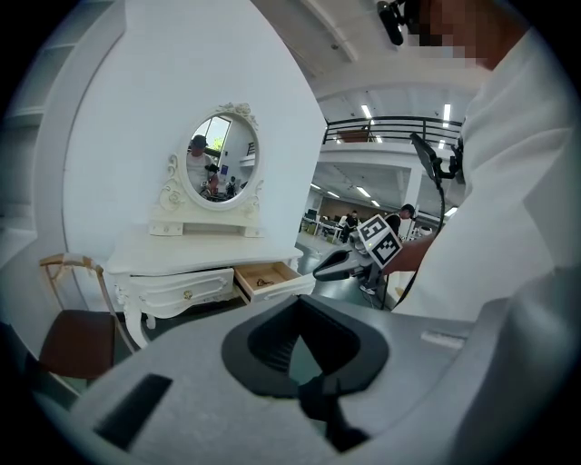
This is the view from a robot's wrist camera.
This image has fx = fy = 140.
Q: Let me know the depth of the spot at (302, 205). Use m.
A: 1.689 m.
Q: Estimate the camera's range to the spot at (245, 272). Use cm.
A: 81.9 cm.
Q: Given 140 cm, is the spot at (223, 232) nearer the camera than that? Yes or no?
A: Yes.
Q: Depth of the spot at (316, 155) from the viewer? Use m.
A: 1.607 m.
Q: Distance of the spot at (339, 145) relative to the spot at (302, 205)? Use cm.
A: 312.4 cm.
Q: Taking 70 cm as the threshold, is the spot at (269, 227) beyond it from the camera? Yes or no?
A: Yes.
